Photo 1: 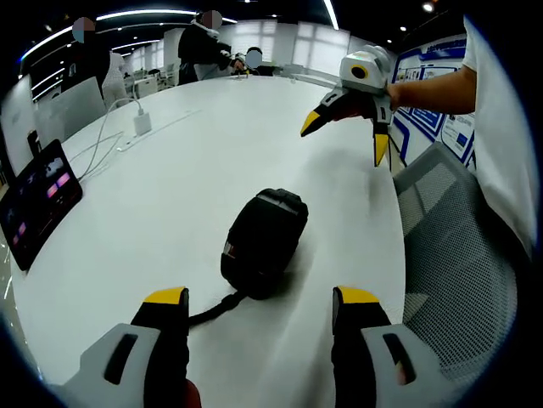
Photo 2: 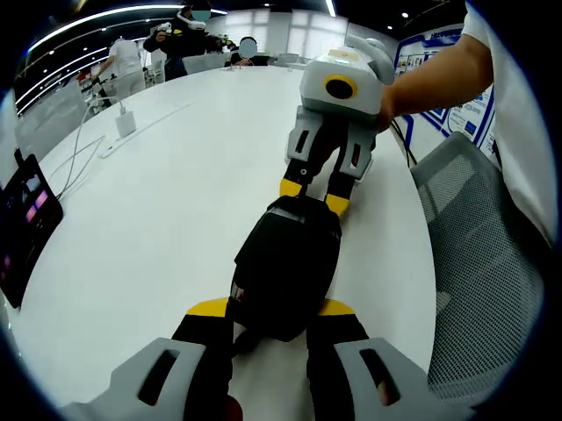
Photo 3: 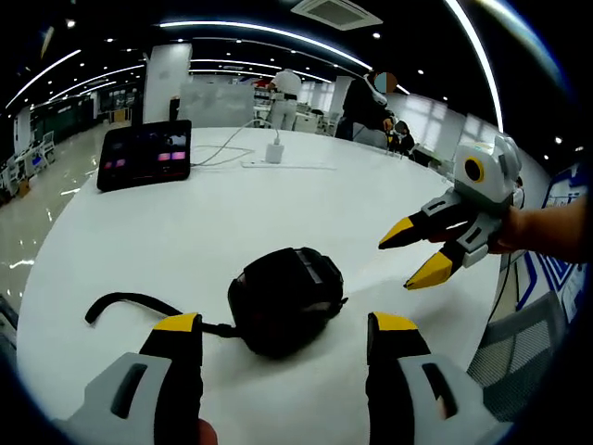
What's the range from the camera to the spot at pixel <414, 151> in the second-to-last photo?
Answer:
About 214.1 cm.
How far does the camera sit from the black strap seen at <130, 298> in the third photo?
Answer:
About 13.7 cm.
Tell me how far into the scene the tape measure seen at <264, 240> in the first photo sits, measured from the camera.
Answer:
About 11.1 cm.
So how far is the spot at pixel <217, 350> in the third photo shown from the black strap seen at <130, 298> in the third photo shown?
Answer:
About 10.4 cm.
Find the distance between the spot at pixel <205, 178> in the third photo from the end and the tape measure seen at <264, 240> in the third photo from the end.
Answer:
About 18.8 cm.
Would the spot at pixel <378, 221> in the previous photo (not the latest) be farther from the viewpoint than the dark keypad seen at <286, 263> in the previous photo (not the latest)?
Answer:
Yes.
